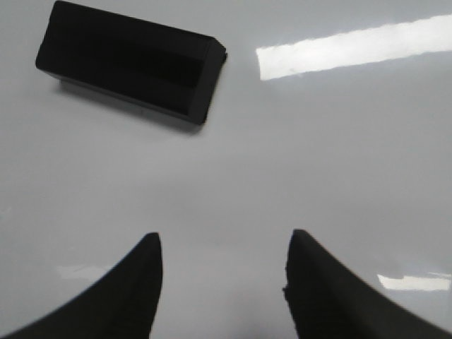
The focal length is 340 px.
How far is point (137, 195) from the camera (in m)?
0.246
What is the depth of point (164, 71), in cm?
21.9
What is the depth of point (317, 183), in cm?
21.6
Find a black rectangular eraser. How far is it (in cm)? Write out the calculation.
Pixel: (160, 67)
Opposite edges: (47, 29), (215, 84)
Span in pixels = sqrt((215 - 47)^2 + (84 - 29)^2) = 177 px
Physical span ≈ 12.5 cm
Distance = focal length * physical span / span in pixels = 340 * 12.5 / 177 = 24.0 cm
